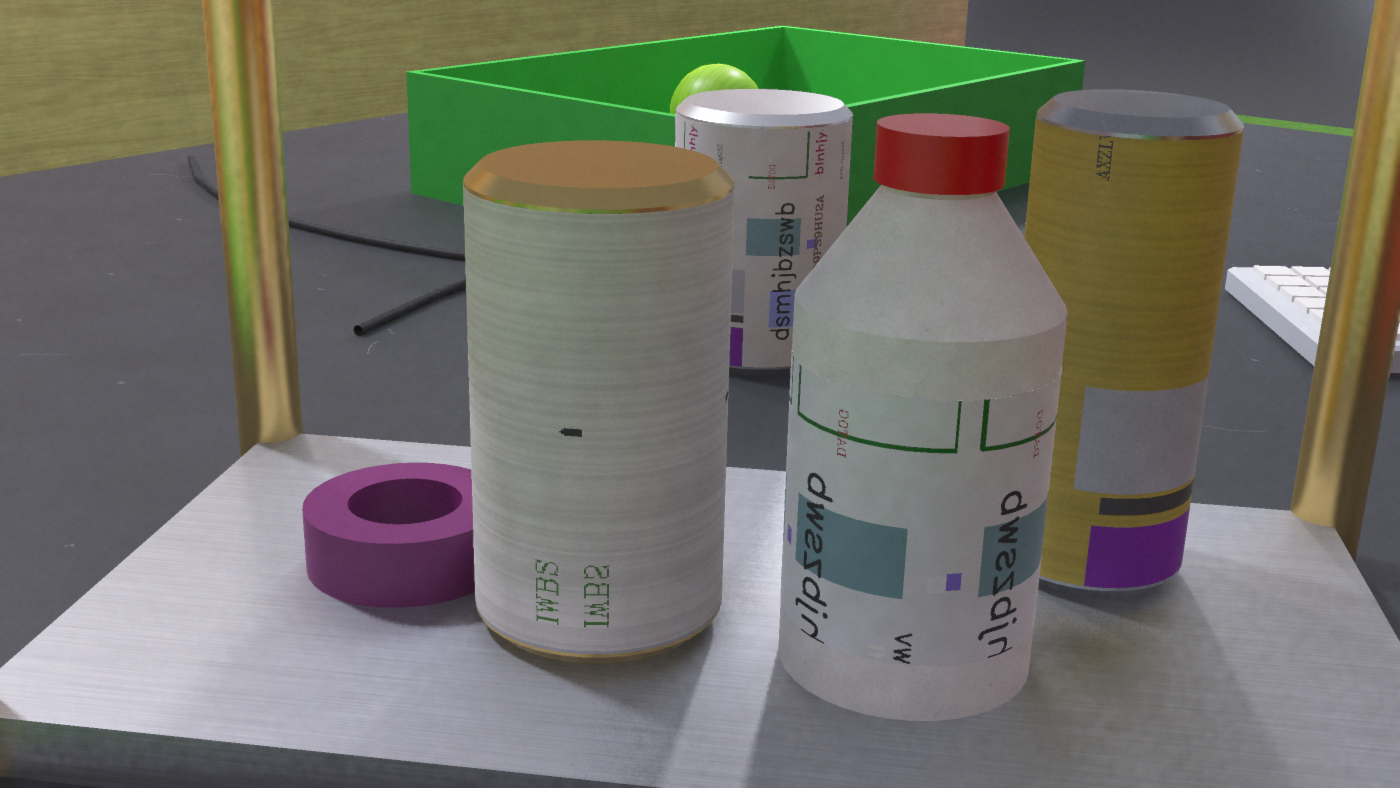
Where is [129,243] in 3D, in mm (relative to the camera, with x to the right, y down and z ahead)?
(-308, -81, 833)

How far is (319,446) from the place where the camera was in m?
0.524

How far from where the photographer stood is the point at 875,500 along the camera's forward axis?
13.88 inches

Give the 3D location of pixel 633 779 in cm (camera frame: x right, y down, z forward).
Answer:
(-1.5, 8.6, 34.3)

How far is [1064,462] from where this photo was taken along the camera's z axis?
1.374 ft

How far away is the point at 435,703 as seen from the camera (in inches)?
14.62

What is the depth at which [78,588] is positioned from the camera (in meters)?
0.457

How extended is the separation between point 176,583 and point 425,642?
0.080 meters

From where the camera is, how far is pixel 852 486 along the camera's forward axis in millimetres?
355

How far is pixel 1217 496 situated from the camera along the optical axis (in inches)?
21.34

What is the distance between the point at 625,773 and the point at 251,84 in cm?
26.1

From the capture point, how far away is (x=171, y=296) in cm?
74.2

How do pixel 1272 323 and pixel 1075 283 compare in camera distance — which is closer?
pixel 1075 283

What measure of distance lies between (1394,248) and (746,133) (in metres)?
0.254

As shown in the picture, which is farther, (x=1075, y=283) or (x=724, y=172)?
(x=1075, y=283)

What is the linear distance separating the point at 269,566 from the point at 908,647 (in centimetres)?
18.7

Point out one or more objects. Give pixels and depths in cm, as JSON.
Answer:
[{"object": "bottle", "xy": [920, 437], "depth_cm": 34.5}]

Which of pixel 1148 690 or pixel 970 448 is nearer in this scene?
pixel 970 448
